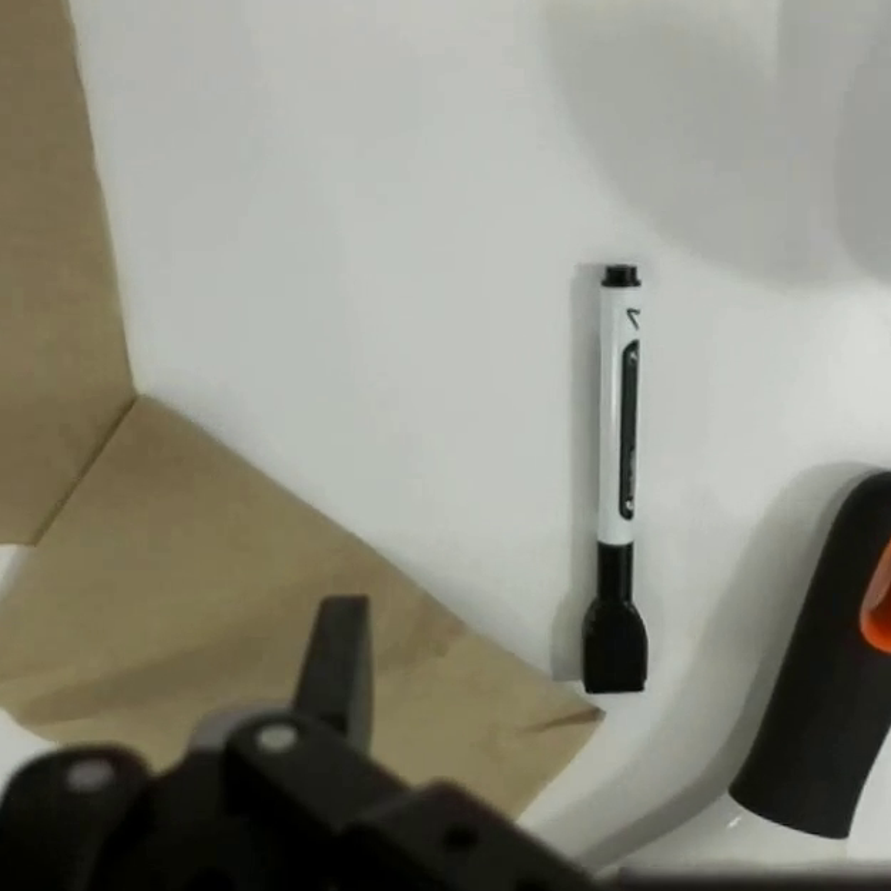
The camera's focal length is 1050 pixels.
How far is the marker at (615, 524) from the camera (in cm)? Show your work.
True size ≈ 12.3 cm
Edge pixels: (615, 265), (615, 692)
Size in pixels = 692 − 265 = 427 px
Depth = focal length × true size / size in pixels = 1050 × 12.3 / 427 = 30.2 cm
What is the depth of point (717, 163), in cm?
26.9
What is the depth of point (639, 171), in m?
0.269
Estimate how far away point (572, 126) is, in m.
0.265
